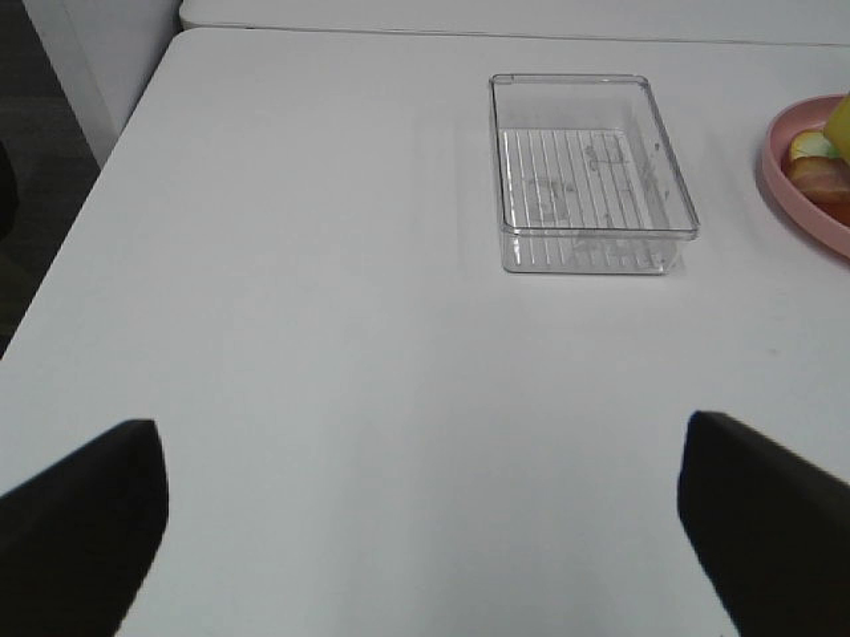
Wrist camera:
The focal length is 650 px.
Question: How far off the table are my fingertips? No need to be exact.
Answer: 10 in

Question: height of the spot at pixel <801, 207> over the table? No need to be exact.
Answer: 1 in

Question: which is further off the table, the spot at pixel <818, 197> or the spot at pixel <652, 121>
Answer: the spot at pixel <652, 121>

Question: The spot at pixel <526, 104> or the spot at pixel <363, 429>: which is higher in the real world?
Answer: the spot at pixel <526, 104>

